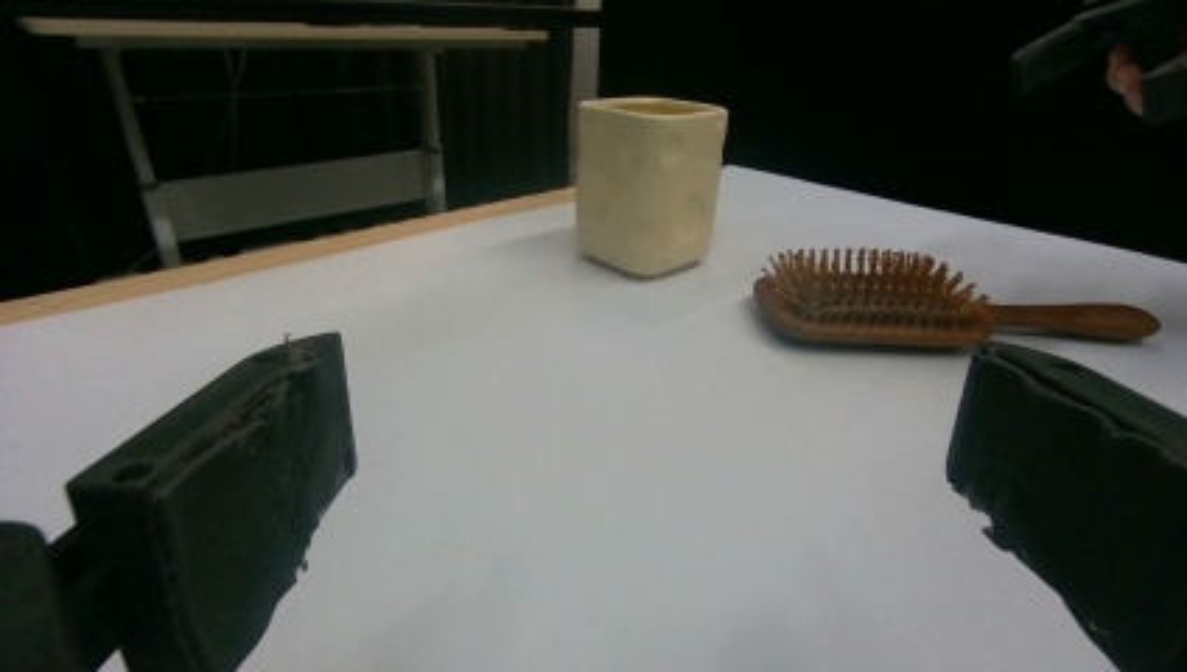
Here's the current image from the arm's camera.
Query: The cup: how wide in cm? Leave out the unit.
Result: 9.7
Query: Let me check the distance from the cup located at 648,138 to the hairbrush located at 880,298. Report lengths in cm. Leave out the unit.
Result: 16.8
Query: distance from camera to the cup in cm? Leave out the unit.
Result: 37.3
